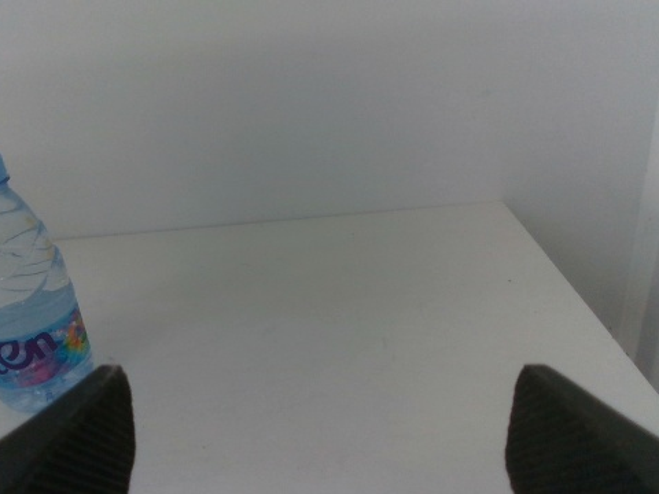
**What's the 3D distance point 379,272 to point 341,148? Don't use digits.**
fifteen centimetres

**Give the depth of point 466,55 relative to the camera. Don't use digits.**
sixty centimetres

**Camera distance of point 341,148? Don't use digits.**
sixty-two centimetres

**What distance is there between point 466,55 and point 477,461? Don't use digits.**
thirty-nine centimetres

